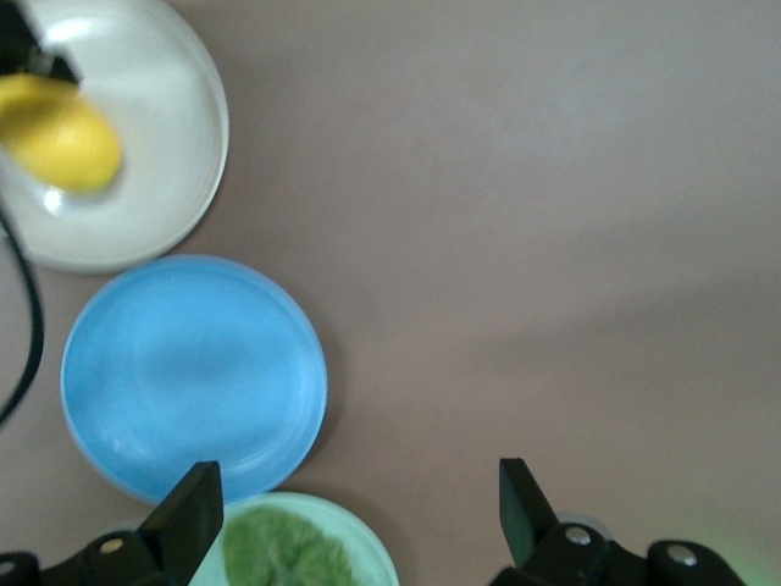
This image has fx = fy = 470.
When the gripper slides sideways to push the lemon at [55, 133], which side of the gripper leads, right or left, from the camera's view?
=> Left
The lemon never gets reached by a sideways scan starting at the image centre if the scan goes which way, right or left?
=> Right
Turned upside down by a half turn, would the image show the plate at [193, 363] in its right half?
=> Yes
